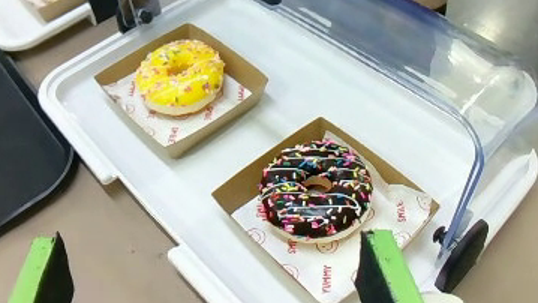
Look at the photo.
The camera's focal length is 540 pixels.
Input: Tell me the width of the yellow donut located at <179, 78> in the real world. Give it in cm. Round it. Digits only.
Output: 9
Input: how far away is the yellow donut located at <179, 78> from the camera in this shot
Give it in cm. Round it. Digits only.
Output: 54
